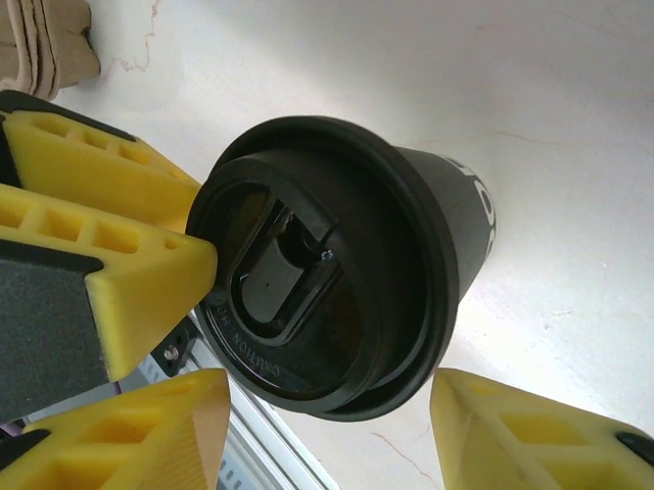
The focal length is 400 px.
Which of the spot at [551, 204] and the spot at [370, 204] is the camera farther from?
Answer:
the spot at [551, 204]
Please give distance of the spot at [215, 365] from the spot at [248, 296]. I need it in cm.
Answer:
approx. 26.4 centimeters
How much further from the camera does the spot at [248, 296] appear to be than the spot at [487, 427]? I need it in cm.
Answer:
approx. 4.4 centimeters
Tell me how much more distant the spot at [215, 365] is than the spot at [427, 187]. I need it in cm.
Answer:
approx. 25.1 centimeters
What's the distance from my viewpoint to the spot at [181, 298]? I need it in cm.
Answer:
approx. 10.7 centimeters
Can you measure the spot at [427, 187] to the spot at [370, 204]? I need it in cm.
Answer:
approx. 1.5 centimeters
